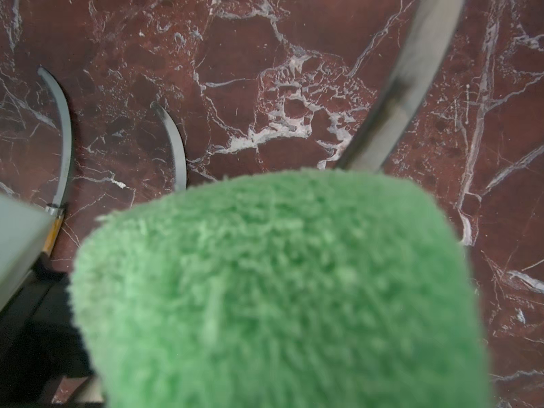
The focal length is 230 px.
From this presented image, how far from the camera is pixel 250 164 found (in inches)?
10.36

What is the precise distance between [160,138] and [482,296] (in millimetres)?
393

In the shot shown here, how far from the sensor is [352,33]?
0.770ft

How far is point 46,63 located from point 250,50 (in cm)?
26.2

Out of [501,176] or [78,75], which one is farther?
[78,75]

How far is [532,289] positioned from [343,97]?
0.27m

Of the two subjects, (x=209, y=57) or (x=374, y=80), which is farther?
(x=209, y=57)

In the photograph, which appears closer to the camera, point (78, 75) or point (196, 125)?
point (196, 125)

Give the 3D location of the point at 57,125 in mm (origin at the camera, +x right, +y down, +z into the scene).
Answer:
(-269, -92, 304)

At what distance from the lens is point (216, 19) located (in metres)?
0.26

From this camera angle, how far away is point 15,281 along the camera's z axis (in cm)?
7.2

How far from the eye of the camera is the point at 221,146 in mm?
268

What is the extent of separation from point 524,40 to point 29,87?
0.56 meters

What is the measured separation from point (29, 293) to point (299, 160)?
0.22 meters

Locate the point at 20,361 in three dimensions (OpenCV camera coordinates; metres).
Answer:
(-0.107, 0.063, 0.106)

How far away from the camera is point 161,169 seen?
283 millimetres

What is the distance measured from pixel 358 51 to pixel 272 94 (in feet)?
0.33

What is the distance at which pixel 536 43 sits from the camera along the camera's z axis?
0.21m

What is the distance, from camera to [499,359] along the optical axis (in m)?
0.23

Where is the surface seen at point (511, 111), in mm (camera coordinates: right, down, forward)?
(240, -86, 213)

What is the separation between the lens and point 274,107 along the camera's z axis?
0.834 feet
